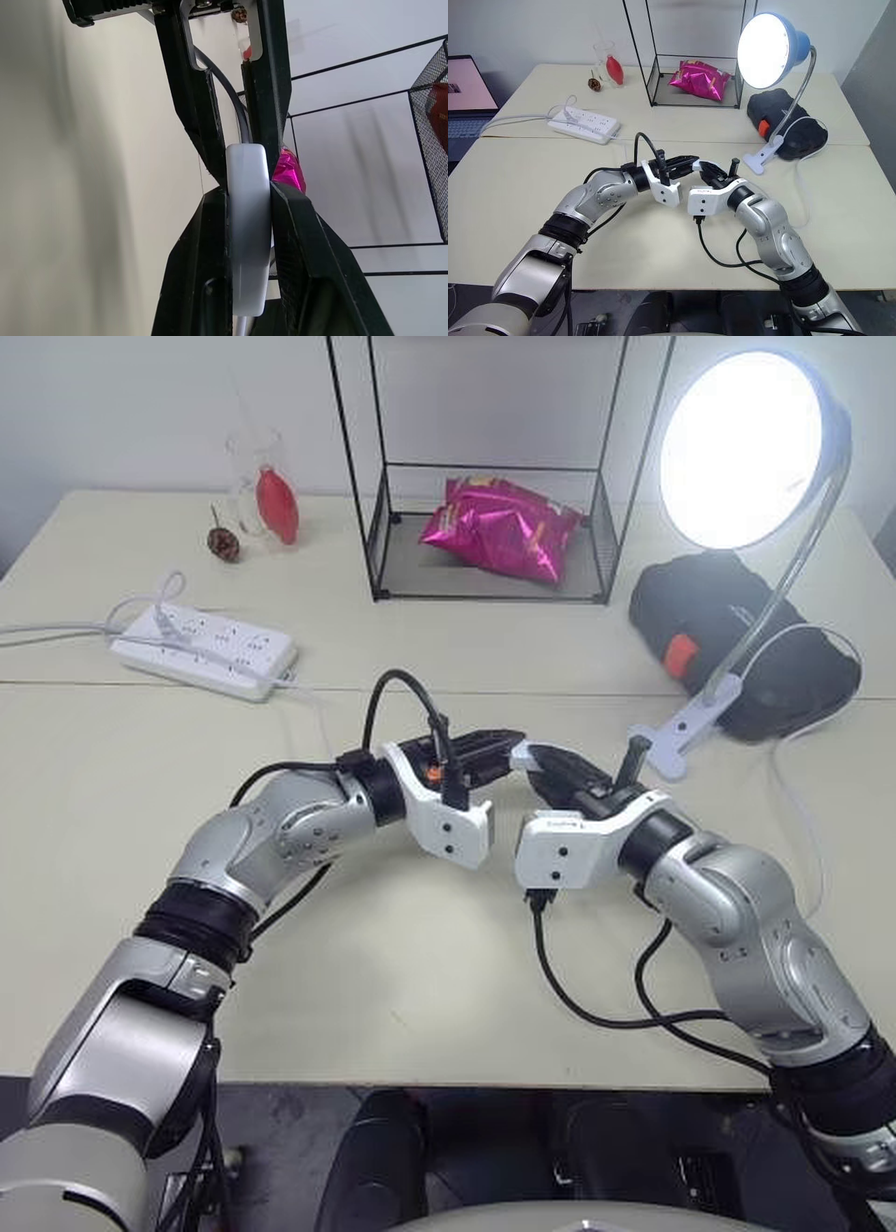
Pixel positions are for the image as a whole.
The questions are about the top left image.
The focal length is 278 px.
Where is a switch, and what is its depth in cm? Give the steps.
Pixel: (249, 231)
Edge pixels: (247, 144), (252, 316)
Size in the image = √((252 − 247)² + (316 − 144)²) = 172 px
Real size ≈ 5.6 cm
Distance = focal length × real size / size in the image = 278 × 5.6 / 172 = 9.1 cm
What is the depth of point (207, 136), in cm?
10.2
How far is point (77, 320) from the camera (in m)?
0.14
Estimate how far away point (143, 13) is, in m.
0.12
